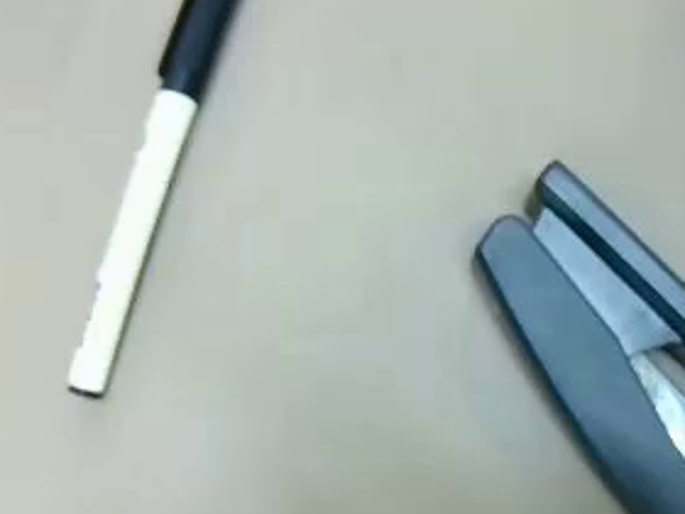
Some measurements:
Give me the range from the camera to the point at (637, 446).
~22.0 cm
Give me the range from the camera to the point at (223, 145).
~26.1 cm
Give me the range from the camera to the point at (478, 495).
~24.2 cm
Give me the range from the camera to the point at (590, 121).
~26.0 cm
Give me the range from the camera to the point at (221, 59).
~26.5 cm
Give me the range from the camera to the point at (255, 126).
~26.1 cm
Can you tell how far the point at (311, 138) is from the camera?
~26.0 cm
